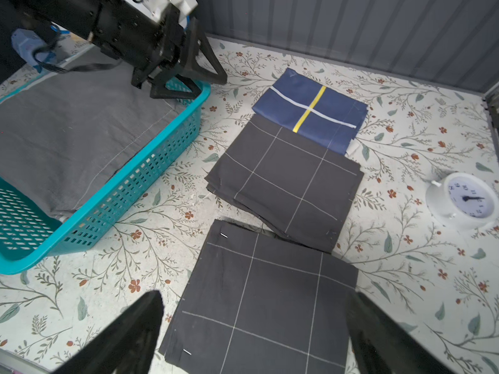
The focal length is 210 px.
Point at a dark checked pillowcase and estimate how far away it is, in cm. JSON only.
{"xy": [277, 175], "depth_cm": 37.6}
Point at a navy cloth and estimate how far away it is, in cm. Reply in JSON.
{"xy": [331, 134], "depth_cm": 41.2}
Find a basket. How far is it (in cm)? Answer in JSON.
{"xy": [13, 234], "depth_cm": 27.2}
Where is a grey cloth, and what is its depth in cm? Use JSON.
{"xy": [56, 139], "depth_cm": 32.7}
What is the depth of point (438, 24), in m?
0.457
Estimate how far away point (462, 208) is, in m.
0.345
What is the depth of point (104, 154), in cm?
33.4
